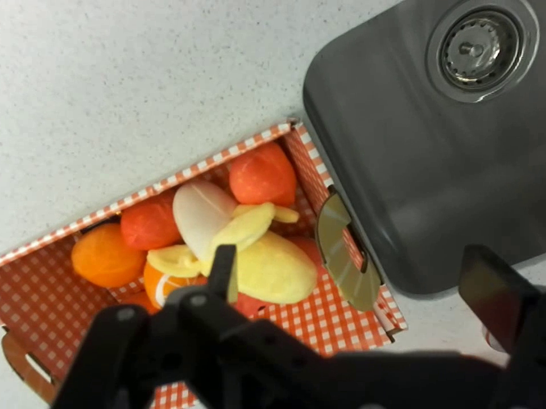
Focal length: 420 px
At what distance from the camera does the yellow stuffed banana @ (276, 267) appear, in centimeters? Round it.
Approx. 29 cm.
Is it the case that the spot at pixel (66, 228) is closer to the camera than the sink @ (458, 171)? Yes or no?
Yes.
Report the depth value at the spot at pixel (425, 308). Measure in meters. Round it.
Approx. 0.42 m.
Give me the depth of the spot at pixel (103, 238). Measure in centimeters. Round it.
Approx. 34 cm.
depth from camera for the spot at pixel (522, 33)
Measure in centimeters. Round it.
Approx. 31 cm.
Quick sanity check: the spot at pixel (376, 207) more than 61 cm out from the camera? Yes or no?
No.
